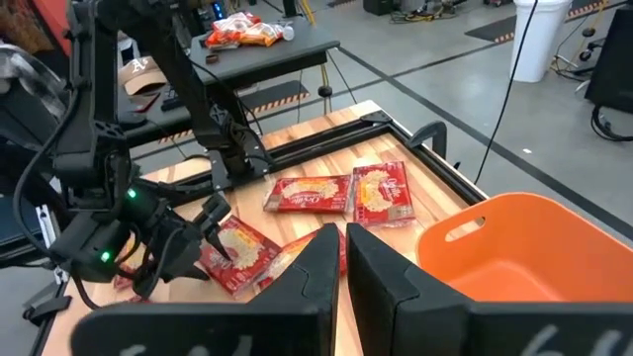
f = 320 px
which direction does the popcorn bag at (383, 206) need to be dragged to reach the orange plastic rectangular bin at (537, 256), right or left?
Right
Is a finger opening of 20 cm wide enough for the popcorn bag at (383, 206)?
Yes
